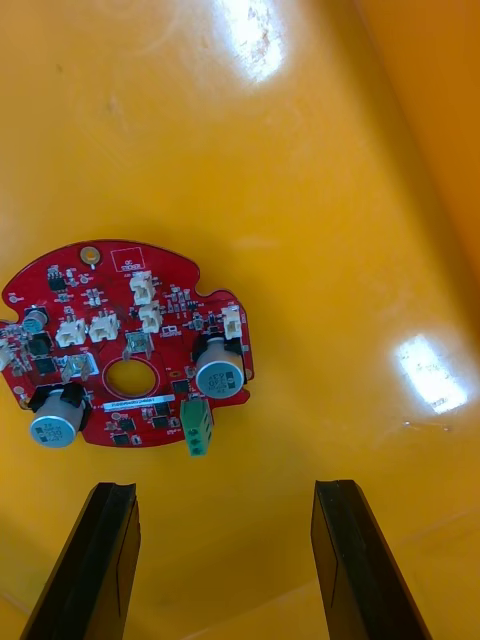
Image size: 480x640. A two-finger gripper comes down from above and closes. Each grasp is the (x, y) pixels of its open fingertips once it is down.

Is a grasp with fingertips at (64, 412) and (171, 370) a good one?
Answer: No

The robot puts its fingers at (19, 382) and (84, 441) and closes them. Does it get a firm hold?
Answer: Yes

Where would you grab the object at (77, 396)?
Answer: [[2, 387], [119, 424]]

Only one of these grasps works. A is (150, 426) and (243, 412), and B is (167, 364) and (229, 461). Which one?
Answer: A

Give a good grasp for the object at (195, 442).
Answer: [[158, 427], [237, 411]]

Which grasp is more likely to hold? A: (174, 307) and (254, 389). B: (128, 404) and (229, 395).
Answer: A

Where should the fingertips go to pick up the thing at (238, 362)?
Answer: [[161, 348], [272, 343]]

